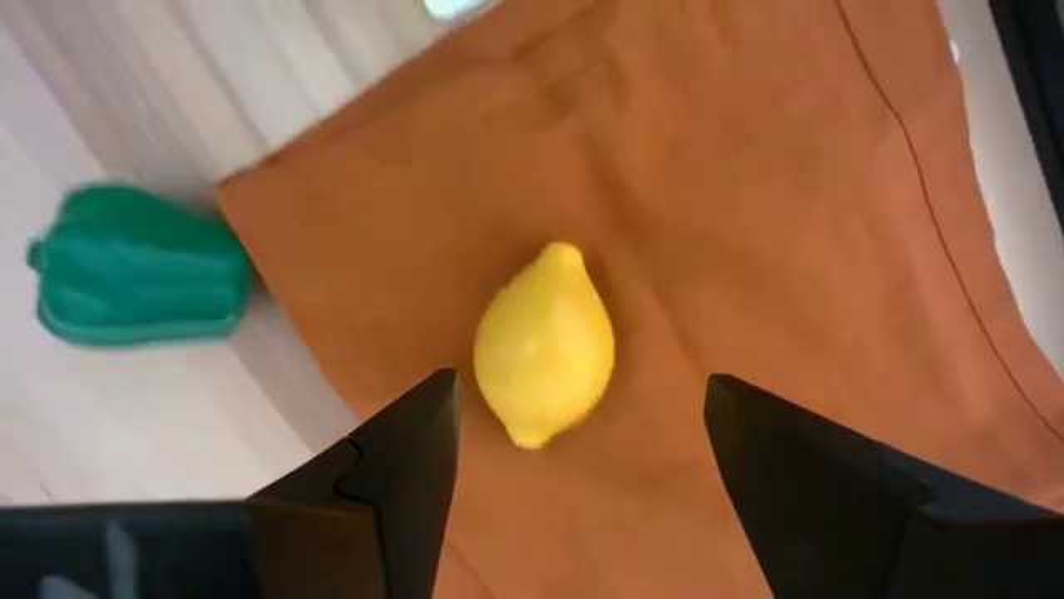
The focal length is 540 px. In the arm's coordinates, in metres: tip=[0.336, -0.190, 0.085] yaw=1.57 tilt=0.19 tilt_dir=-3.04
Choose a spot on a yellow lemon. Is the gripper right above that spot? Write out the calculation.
Yellow lemon: at (544, 366)
Where the gripper would land: (566, 336)
Error right in the picture ≈ -0.006 m
Error up in the picture ≈ -0.009 m
Picture right, in the arm's axes = (cos(yaw), sin(yaw)) = (cos(1.57), sin(1.57)) = (0.001, 1.000)
Picture up, in the arm's axes = (-sin(yaw), cos(yaw)) = (-1.000, 0.001)
Move = error right × picture right + error up × picture up = -0.006 × (0.001, 1.000) + (-0.009) × (-1.000, 0.001) = (0.009, -0.006) m
Goal = tip + move = (0.336, -0.190) + (0.009, -0.006) = (0.345, -0.196) m
Length of the move = √(0.009² + (-0.006)²) = 0.011 m
Lined up (within 0.02 m)? 0.011 < 0.02, so yes
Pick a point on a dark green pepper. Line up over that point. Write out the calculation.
Dark green pepper: at (142, 287)
Where the gripper would land: (566, 336)
Error right in the picture ≈ -0.122 m
Error up in the picture ≈ 0.015 m
Picture right, in the arm's axes = (cos(yaw), sin(yaw)) = (cos(1.57), sin(1.57)) = (0.001, 1.000)
Picture up, in the arm's axes = (-sin(yaw), cos(yaw)) = (-1.000, 0.001)
Move = error right × picture right + error up × picture up = -0.122 × (0.001, 1.000) + 0.015 × (-1.000, 0.001) = (-0.015, -0.122) m
Goal = tip + move = (0.336, -0.190) + (-0.015, -0.122) = (0.321, -0.312) m
Length of the move = √((-0.015)² + (-0.122)²) = 0.123 m
Lined up before moving (within 0.02 m)? 0.123 ≥ 0.02, so no
